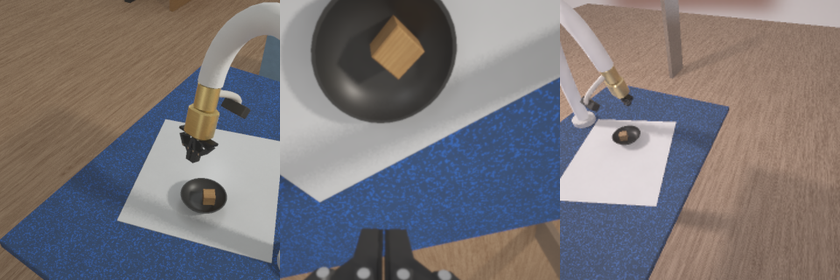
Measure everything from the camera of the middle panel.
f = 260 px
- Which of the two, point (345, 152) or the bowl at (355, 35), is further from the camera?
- Point (345, 152)
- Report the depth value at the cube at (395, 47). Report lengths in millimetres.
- 183 millimetres
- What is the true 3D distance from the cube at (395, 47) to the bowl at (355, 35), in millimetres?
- 39 millimetres
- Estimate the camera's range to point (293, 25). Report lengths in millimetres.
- 186 millimetres
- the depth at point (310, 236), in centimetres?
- 36.0 centimetres
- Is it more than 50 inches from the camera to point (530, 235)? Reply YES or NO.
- YES
